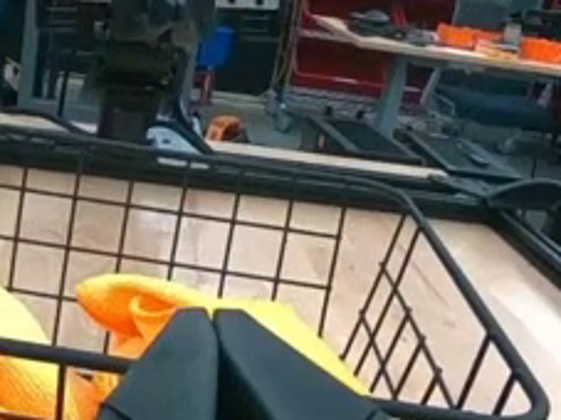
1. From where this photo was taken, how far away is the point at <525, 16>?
344.7 cm.
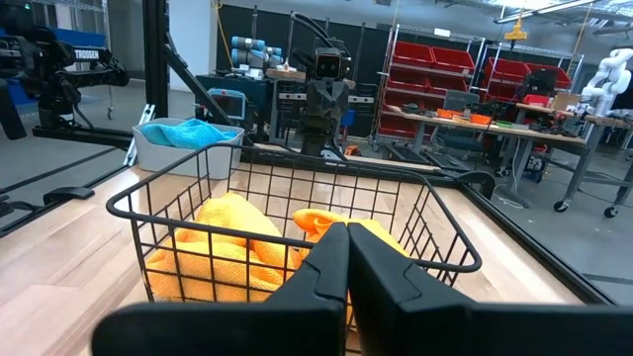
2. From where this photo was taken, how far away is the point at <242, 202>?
34.6 cm.
